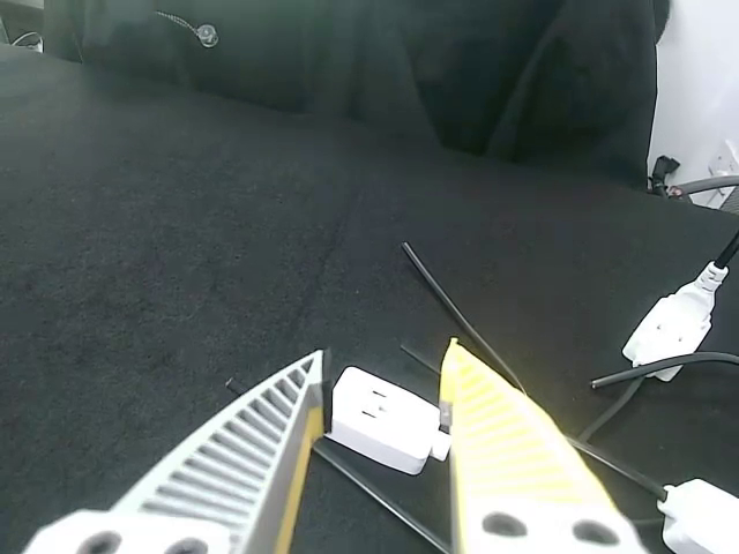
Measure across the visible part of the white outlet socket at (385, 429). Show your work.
Real size ≈ 3.3 cm
Opposite edges: (373, 459), (404, 389)
Apparent size = √((404 − 373)² + (459 − 389)²) = 77 px
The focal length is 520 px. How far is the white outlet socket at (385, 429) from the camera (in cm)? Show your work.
Depth = focal length × real size ÷ apparent size = 520 × 3.3 ÷ 77 = 22.3 cm
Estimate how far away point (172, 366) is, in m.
0.255
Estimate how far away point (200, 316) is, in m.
0.278
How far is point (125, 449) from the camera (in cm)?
22.4
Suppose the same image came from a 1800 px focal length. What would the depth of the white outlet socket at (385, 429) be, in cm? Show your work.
Depth = focal length × real size ÷ apparent size = 1800 × 3.3 ÷ 77 = 77.1 cm
